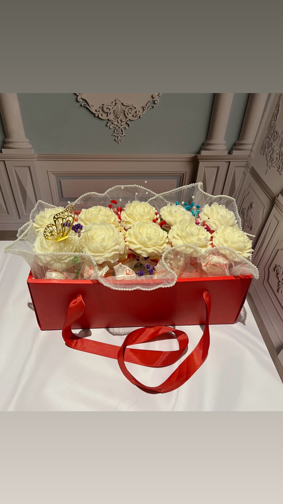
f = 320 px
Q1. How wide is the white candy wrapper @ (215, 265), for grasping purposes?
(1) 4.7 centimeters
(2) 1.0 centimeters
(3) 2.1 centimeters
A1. 1

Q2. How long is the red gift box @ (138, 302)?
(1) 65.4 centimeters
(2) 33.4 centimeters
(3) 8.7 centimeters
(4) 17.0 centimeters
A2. 2

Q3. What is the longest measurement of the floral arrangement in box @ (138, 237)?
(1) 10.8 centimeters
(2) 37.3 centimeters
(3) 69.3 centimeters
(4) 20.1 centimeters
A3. 2

